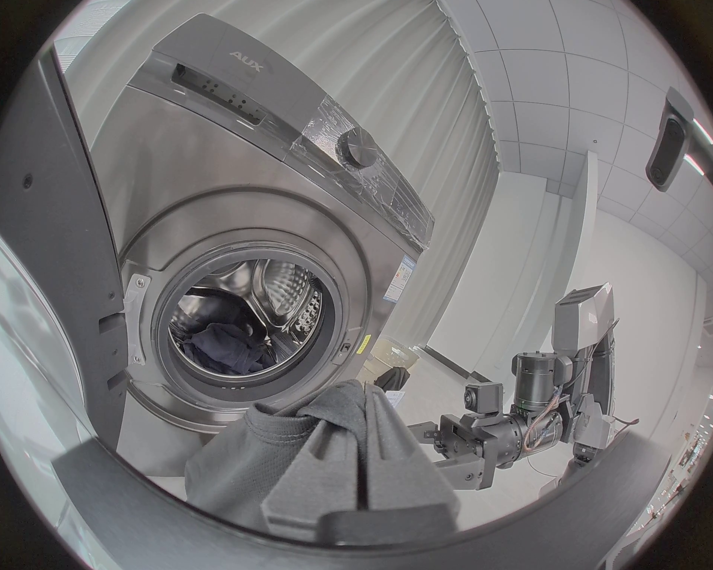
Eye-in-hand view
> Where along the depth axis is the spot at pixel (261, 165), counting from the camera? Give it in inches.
7.3 in
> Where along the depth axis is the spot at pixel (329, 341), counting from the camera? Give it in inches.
15.2 in
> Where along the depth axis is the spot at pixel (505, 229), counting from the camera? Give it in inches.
86.1 in
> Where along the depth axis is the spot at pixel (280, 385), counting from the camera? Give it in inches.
14.6 in
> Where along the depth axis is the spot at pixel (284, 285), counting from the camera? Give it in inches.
23.7 in
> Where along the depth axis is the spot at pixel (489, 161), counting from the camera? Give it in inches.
76.3 in
